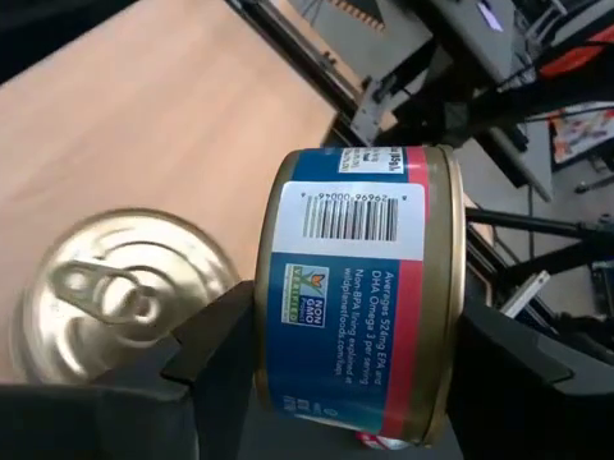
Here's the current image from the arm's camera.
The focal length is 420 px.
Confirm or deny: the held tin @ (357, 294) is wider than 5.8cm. no
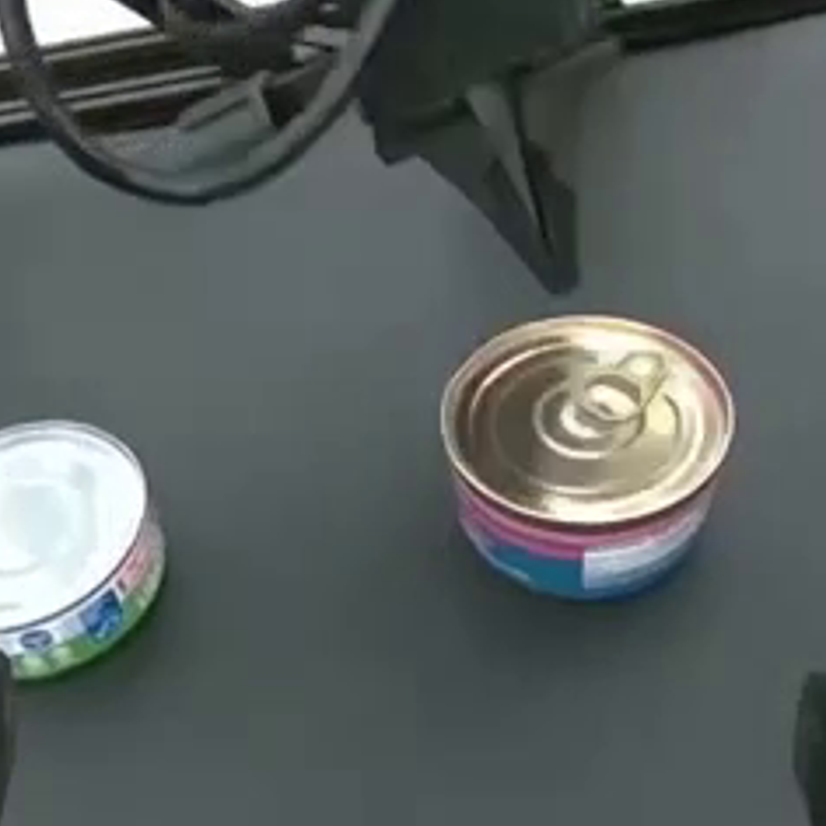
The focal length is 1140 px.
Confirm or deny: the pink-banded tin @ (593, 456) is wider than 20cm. no
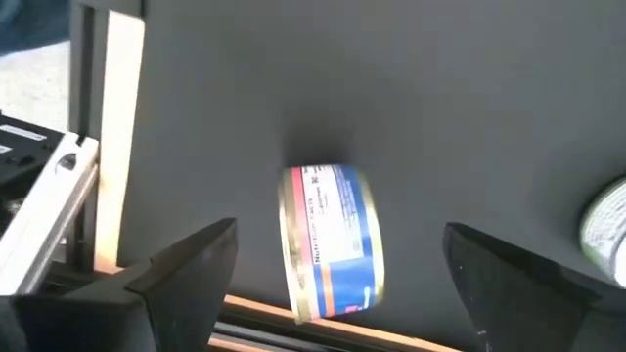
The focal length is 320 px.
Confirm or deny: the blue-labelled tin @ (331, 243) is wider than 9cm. no
